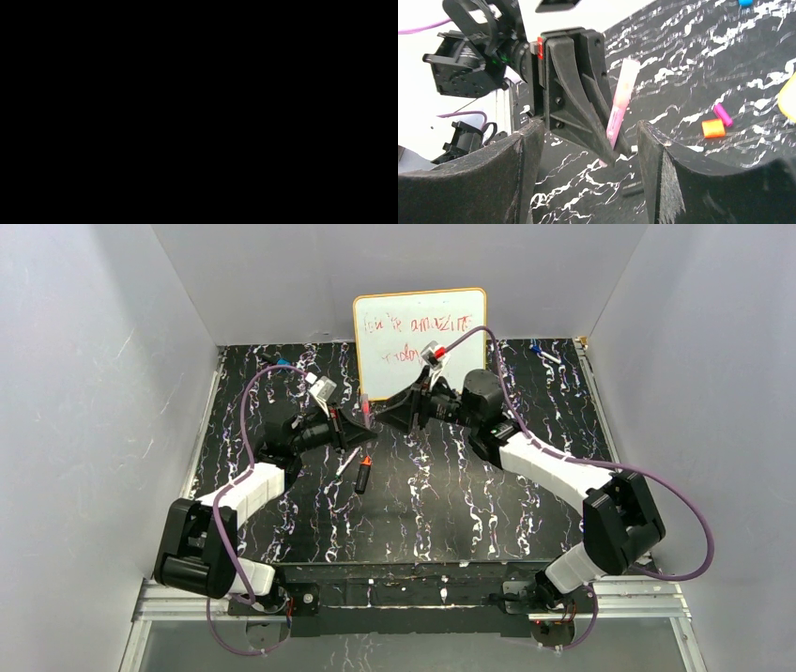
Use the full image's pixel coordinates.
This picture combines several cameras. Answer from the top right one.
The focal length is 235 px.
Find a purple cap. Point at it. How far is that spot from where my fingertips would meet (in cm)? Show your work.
Where the fingertips would meet: at (589, 124), depth ≈ 14.9 cm
Purple cap: at (723, 114), depth ≈ 38.5 cm
Ahead = object depth - fingertip depth = 38.5 - 14.9 = 23.6 cm
Right of the fingertips ≈ 20.8 cm
Down from the fingertips ≈ 1.2 cm
Total distance = √(ahead² + right² + down²) = √(23.6² + 20.8² + 1.2²) = 31.5 cm
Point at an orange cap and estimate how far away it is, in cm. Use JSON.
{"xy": [713, 128], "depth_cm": 37.6}
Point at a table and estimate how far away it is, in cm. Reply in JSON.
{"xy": [675, 61], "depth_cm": 50.6}
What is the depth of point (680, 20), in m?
0.57
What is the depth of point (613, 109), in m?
0.19
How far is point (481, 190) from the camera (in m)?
0.07
